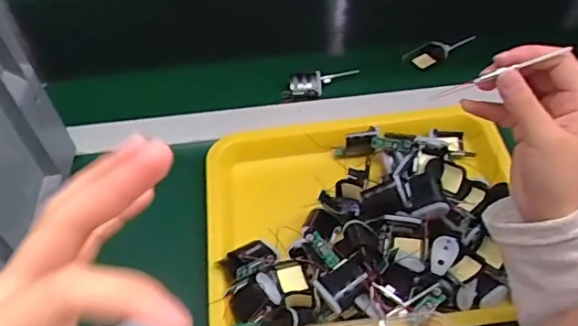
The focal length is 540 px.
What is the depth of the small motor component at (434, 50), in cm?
72.7
